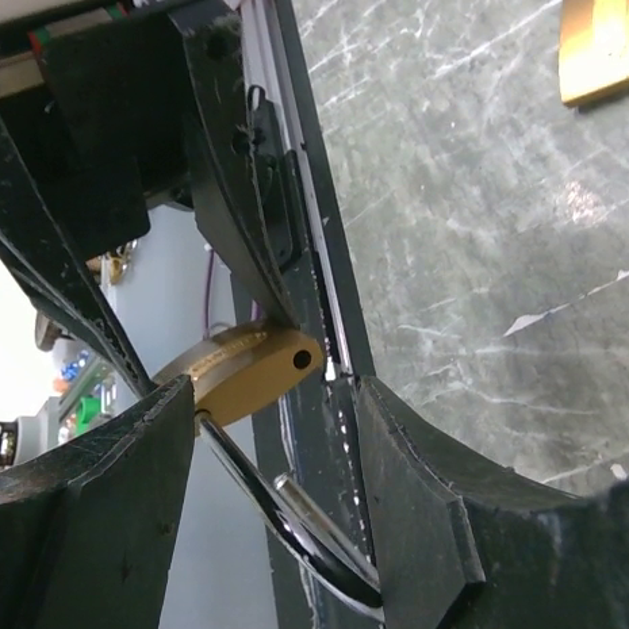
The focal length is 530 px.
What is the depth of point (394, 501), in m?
0.094
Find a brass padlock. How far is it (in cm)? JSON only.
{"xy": [249, 364], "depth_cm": 19.1}
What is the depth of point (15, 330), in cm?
230.9
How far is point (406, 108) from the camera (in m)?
0.394
